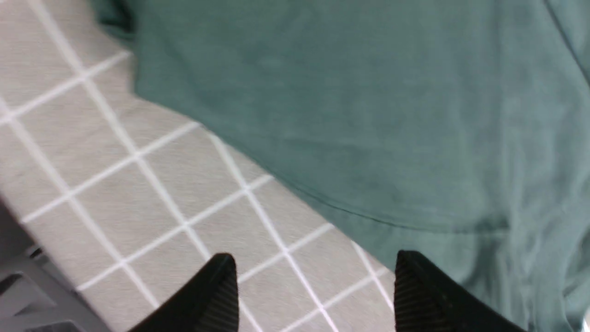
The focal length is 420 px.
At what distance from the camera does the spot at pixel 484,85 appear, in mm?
261 mm.
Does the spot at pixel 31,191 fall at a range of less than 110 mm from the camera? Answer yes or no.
No.
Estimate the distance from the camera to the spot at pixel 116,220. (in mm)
239 mm.
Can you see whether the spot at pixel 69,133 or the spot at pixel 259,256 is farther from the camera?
The spot at pixel 259,256.
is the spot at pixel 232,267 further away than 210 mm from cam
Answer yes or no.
No.
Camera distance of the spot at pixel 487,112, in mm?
266 mm.
